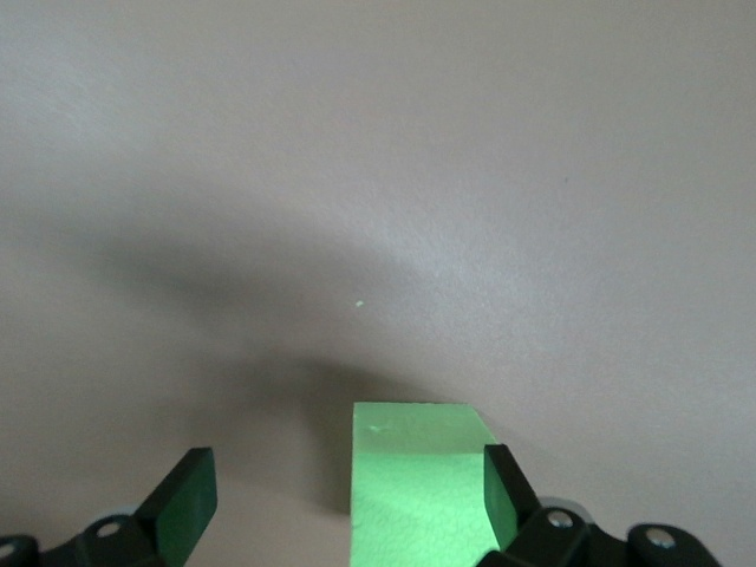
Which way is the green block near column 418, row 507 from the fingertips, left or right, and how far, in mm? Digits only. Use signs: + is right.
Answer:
26
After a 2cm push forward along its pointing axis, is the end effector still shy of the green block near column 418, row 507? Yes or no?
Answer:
No
